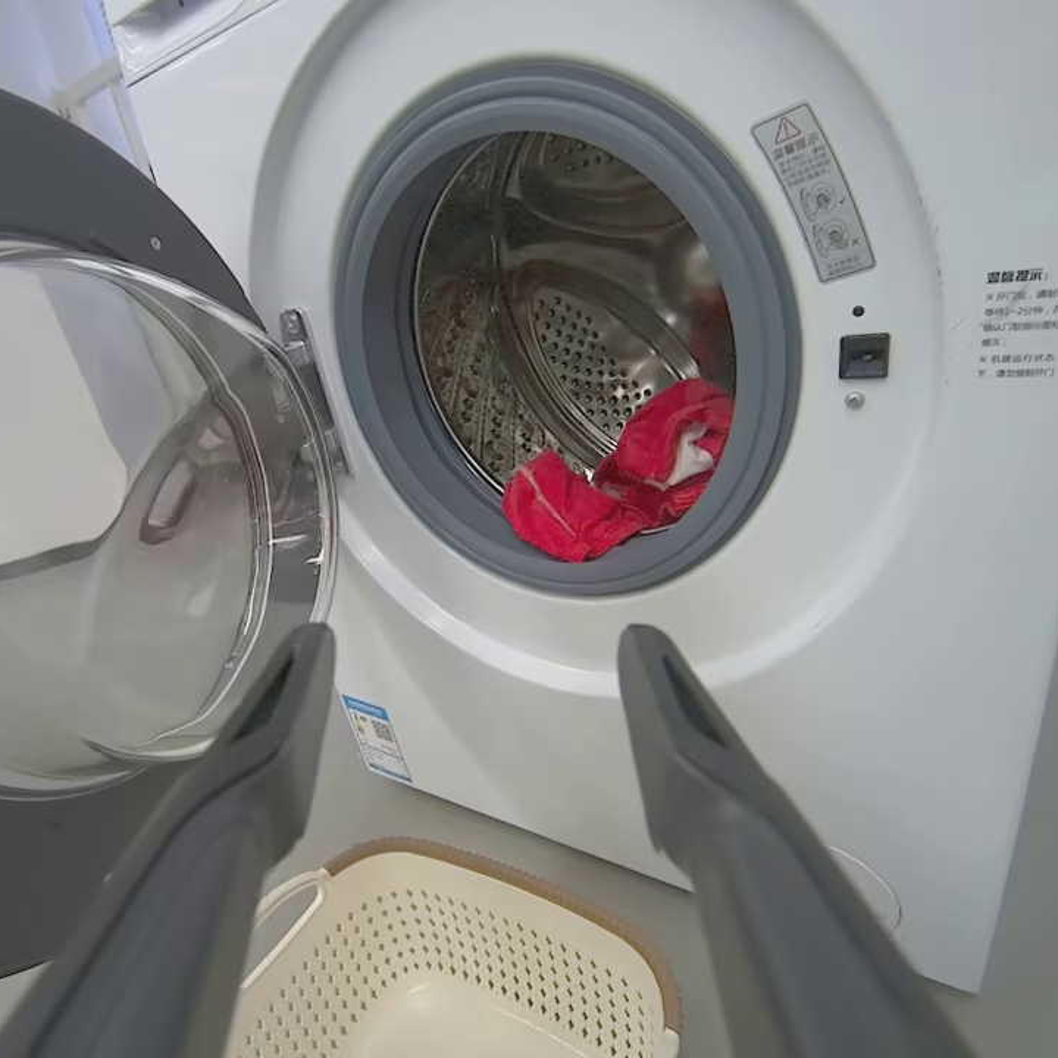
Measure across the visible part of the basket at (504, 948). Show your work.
Real span ≈ 25.2 cm
Edges: (272, 948), (651, 948)
Span in pixels = 651 - 272 = 379 px
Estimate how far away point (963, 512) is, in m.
0.330
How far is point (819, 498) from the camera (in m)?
0.386
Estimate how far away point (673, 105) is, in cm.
33.9
